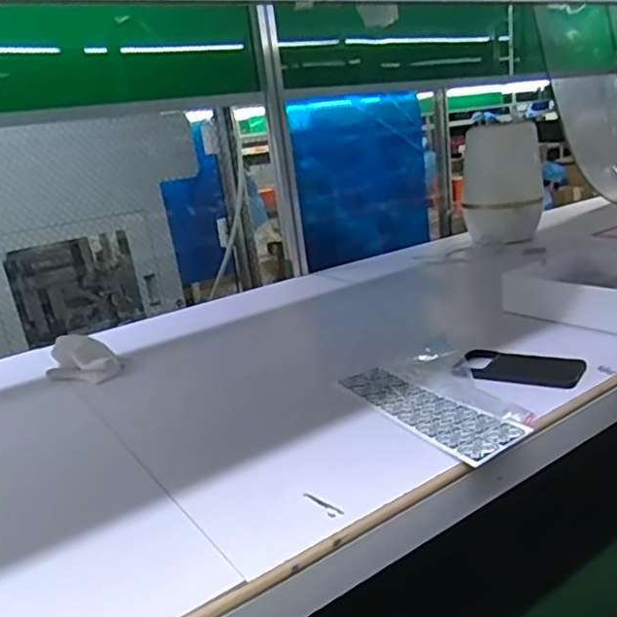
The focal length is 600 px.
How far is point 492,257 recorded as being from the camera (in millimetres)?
1548

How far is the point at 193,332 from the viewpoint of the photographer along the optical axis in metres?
1.18

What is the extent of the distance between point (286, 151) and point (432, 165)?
1044mm

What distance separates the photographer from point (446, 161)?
242.1cm

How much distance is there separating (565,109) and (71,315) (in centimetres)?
201.5

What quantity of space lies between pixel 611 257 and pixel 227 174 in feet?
3.87

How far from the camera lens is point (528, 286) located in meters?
1.04

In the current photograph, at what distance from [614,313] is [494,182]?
0.92 m

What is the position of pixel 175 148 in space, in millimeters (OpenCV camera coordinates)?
(-468, -563, 2197)

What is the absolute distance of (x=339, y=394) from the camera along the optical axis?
0.84 metres

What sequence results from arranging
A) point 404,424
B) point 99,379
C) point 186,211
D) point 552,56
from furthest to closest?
1. point 186,211
2. point 552,56
3. point 99,379
4. point 404,424

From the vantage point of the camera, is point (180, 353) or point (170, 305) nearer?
point (180, 353)

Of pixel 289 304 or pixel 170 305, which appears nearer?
pixel 289 304

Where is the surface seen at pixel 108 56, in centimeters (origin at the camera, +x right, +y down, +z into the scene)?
(-69.5, -87.4, 220.3)

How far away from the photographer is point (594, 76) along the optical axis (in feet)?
7.06

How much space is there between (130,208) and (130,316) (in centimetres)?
45.0

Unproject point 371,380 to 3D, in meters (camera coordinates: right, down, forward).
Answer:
(0.091, 0.104, 0.854)

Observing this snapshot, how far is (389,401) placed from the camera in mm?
781

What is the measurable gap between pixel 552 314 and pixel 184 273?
1.60 metres

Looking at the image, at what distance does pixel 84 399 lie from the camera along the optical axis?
974 mm

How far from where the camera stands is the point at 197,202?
2303 millimetres

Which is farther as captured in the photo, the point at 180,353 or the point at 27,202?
the point at 27,202

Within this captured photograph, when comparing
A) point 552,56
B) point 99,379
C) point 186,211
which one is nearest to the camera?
point 99,379
